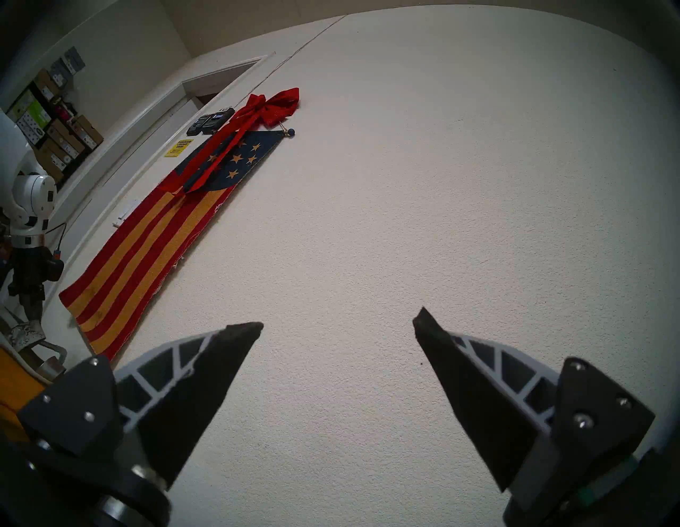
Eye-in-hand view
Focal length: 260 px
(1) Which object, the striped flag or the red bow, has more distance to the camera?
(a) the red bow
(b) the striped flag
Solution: a
